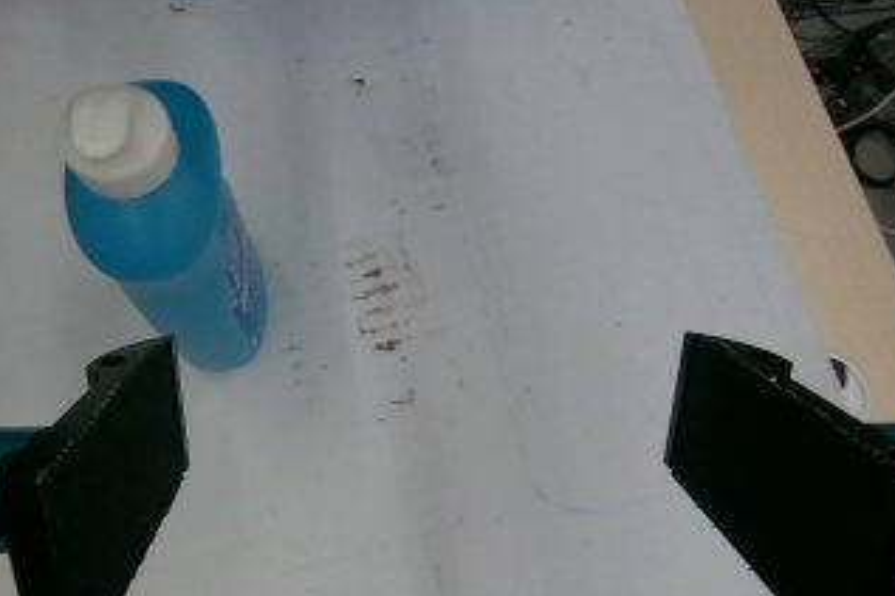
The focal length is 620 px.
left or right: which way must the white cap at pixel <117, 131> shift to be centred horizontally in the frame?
Right.

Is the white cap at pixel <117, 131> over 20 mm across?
Yes.

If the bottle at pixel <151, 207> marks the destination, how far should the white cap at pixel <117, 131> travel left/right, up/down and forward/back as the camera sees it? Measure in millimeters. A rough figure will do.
Right 1 mm, down 16 mm, forward 25 mm.

